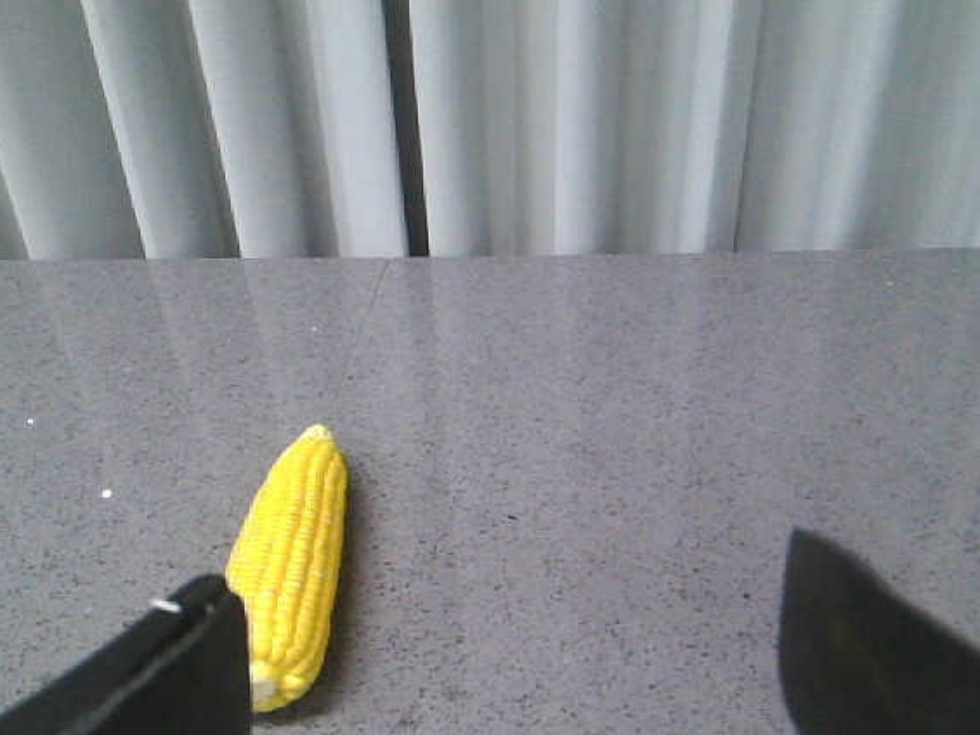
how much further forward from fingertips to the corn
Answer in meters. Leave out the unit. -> 0.219
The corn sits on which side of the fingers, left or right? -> left
